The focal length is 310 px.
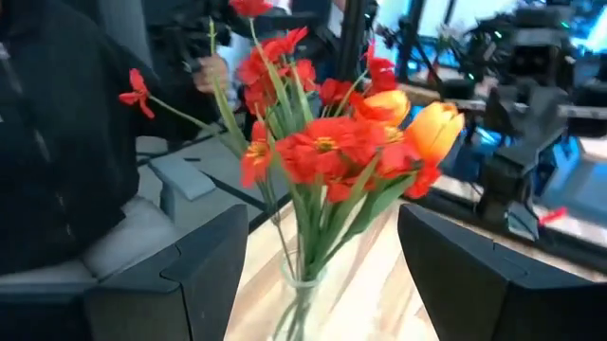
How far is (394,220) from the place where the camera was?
24.10 inches

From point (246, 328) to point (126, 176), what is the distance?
1.490 feet

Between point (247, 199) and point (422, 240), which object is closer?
point (422, 240)

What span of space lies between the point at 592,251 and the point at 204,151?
2.34 meters

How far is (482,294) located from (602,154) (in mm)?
1414

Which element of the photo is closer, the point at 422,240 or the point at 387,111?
the point at 422,240

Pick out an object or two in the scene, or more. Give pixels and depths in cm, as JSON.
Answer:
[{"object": "red flowers", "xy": [313, 151], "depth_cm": 20.0}]

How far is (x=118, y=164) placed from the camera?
0.63 meters

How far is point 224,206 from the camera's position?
1874mm

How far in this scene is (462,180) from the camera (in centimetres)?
76.0

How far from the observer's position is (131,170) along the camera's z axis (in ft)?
2.23

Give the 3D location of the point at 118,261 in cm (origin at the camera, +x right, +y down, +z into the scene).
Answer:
(-38.6, 19.6, 64.3)

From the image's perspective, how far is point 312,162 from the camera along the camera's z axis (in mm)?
199

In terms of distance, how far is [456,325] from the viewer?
3.02 inches

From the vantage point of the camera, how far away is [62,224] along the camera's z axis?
0.55 meters

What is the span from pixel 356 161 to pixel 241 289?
12.48 inches

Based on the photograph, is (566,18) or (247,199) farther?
(247,199)

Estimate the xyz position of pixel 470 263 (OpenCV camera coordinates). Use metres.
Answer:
(0.039, 0.022, 0.070)
